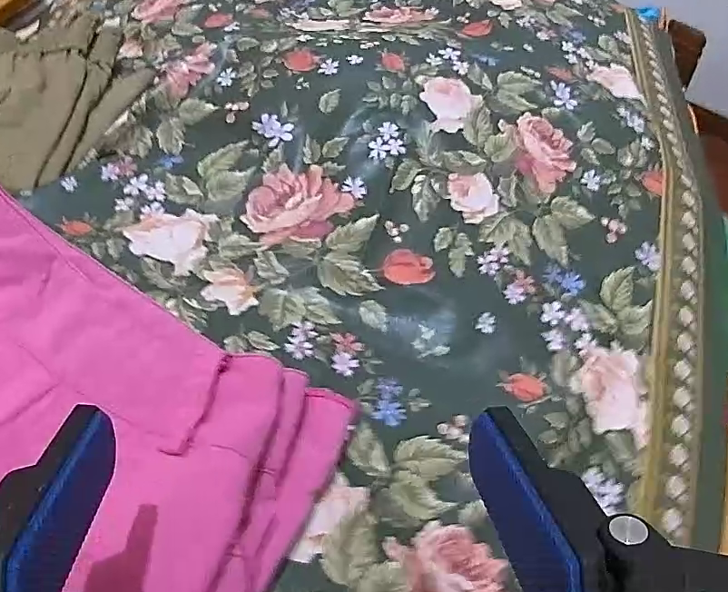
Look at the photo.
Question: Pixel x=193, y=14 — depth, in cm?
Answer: The depth is 50.1 cm.

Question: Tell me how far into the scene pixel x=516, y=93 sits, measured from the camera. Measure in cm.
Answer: About 37.1 cm from the camera.

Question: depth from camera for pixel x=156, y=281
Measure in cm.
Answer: It's about 26.9 cm away.

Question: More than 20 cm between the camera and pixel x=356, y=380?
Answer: Yep

